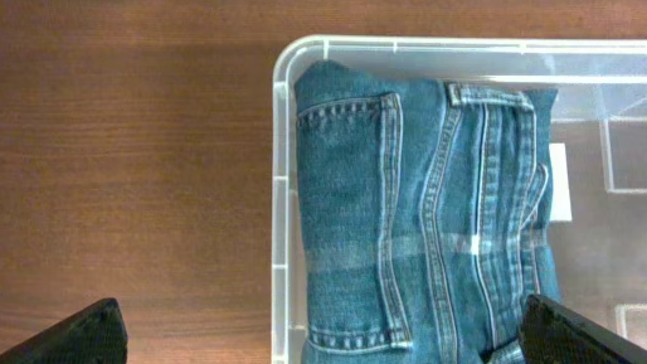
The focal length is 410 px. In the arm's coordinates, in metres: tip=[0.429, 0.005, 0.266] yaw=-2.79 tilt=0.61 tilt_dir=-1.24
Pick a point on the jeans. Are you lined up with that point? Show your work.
Jeans: at (423, 166)
Spot straight below the gripper: (322, 272)
Error right in the image ≈ 0.065 m
Error up in the image ≈ 0.064 m
Image right, in the arm's axes = (cos(yaw), sin(yaw)) = (cos(-2.79), sin(-2.79)) = (-0.939, -0.344)
Image up, in the arm's axes = (-sin(yaw), cos(yaw)) = (0.344, -0.939)
Move = error right × image right + error up × image up = 0.065 × (-0.939, -0.344) + 0.064 × (0.344, -0.939) = (-0.039, -0.082) m
Target = tip + move = (0.429, 0.005) + (-0.039, -0.082) = (0.390, -0.077) m
Length of the move = √((-0.039)² + (-0.082)²) = 0.091 m
Lined up (within 0.02 m)? 0.091 ≥ 0.02, so no
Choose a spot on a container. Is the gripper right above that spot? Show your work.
Container: at (640, 115)
Spot straight below the gripper: (322, 272)
Error right in the image ≈ 0.305 m
Error up in the image ≈ 0.136 m
Image right, in the arm's axes = (cos(yaw), sin(yaw)) = (cos(-2.79), sin(-2.79)) = (-0.939, -0.344)
Image up, in the arm's axes = (-sin(yaw), cos(yaw)) = (0.344, -0.939)
Move = error right × image right + error up × image up = 0.305 × (-0.939, -0.344) + 0.136 × (0.344, -0.939) = (-0.240, -0.233) m
Target = tip + move = (0.429, 0.005) + (-0.240, -0.233) = (0.189, -0.228) m
Length of the move = √((-0.240)² + (-0.233)²) = 0.334 m
Lined up (within 0.02 m)? 0.334 ≥ 0.02, so no
